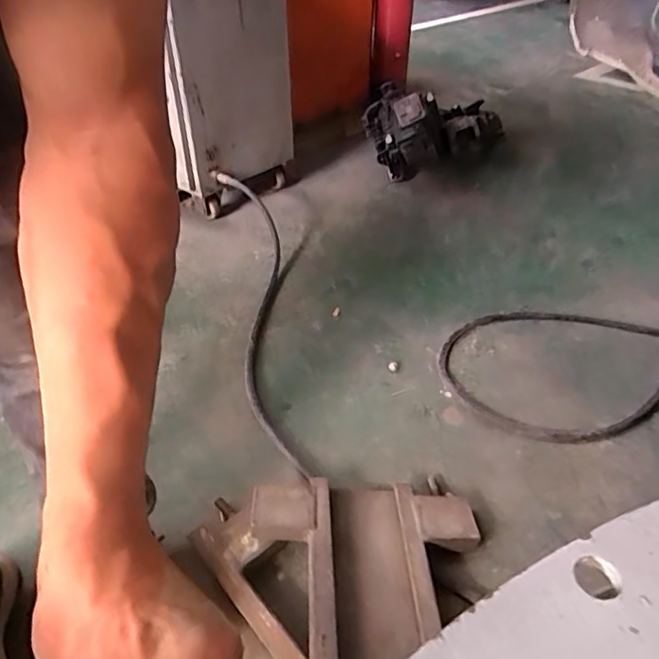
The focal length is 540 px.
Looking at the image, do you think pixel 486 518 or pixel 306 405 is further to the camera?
pixel 306 405

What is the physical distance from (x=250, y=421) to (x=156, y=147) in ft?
2.500

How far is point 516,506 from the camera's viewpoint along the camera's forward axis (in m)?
0.900

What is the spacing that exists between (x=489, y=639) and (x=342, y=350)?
950 millimetres

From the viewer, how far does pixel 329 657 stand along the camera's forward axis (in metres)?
0.646

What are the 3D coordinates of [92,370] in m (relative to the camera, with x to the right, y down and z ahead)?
(-0.117, 0.020, 0.265)

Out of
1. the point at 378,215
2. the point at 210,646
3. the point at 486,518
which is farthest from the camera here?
the point at 378,215

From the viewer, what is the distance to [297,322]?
126.3 cm

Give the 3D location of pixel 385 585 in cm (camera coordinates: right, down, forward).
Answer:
(7.8, 35.7, 74.6)

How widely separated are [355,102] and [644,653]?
2.313 metres

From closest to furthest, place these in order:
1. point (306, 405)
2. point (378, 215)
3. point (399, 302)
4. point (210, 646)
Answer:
point (210, 646) < point (306, 405) < point (399, 302) < point (378, 215)

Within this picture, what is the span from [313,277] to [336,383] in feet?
1.315

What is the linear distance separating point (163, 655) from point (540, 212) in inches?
67.19

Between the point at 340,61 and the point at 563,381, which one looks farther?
the point at 340,61

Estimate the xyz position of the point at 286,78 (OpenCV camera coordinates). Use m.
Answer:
(-0.120, -0.710, 1.519)

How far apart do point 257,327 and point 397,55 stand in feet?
5.125

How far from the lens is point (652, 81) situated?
2210 mm

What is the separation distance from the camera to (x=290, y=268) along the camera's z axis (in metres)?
1.434

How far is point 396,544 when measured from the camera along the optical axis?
2.629ft

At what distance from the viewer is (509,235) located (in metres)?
1.585

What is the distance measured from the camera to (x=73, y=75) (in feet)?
0.879

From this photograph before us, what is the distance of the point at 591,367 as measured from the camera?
43.44 inches

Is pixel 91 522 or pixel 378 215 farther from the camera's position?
pixel 378 215
